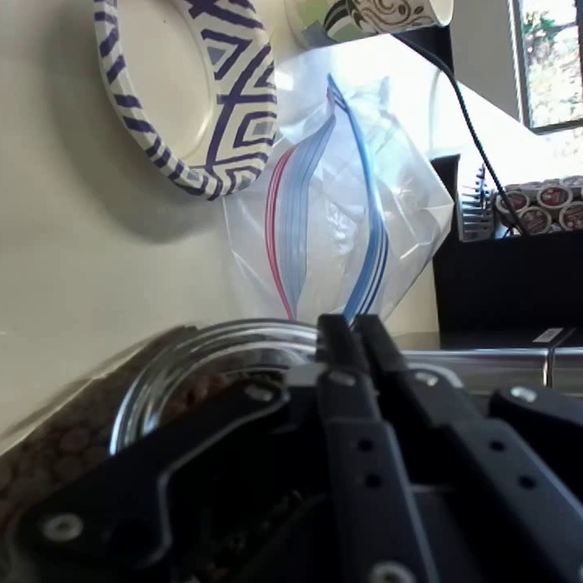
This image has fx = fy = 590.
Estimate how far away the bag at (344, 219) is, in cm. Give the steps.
True size ≈ 12.2 cm
Endpoints: (269, 161), (417, 275)
Size in pixels = √((417 - 269)² + (275 - 161)²) = 187 px
Depth = focal length · true size / size in pixels = 590 · 12.2 / 187 = 38.5 cm
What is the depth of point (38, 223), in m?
0.272
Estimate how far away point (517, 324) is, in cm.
72.8
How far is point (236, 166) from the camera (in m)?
0.360
